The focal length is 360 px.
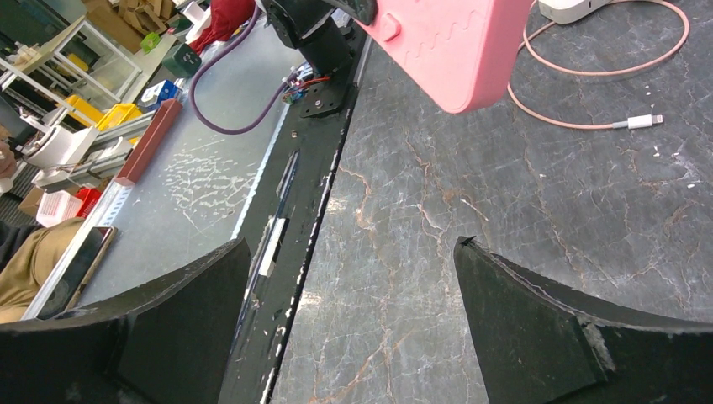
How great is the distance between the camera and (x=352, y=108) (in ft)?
1.556

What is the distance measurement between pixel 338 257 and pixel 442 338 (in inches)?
5.03

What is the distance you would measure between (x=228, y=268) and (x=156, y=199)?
0.562 m

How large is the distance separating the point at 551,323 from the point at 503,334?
0.027 metres

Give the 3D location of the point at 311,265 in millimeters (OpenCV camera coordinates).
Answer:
(-43, 62, 362)

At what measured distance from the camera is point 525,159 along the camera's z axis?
0.308 meters

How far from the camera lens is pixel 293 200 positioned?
1.408 feet

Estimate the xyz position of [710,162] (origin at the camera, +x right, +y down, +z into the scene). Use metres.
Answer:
(0.235, -0.027, 0.239)

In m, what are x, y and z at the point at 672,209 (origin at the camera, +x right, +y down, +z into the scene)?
(0.207, 0.004, 0.234)

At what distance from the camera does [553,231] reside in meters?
0.265

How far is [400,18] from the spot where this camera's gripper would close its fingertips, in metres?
0.133

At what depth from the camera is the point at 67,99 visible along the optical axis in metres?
3.593

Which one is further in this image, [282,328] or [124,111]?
[124,111]

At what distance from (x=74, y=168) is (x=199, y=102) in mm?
379

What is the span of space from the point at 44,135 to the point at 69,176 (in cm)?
12.0

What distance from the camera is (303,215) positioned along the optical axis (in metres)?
0.408

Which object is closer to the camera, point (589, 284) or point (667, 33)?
point (589, 284)

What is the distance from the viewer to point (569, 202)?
0.270 metres

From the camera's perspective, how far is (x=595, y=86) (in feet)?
1.021

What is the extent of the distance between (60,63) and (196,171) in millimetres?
4434

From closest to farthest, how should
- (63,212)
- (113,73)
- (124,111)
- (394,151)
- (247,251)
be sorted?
(247,251) < (394,151) < (63,212) < (124,111) < (113,73)

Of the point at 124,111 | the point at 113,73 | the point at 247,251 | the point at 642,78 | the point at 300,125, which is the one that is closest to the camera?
the point at 247,251

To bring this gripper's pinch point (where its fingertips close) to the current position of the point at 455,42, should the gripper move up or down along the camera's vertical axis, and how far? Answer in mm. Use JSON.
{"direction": "up", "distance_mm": 96}

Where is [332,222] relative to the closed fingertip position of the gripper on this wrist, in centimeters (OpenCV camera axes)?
(-2.2, 0.3, 23.1)

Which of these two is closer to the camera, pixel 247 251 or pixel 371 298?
pixel 247 251

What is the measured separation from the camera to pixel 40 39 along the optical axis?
388.9 cm

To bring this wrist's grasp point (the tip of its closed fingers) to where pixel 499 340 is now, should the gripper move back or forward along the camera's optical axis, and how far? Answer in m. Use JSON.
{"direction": "back", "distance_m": 0.045}
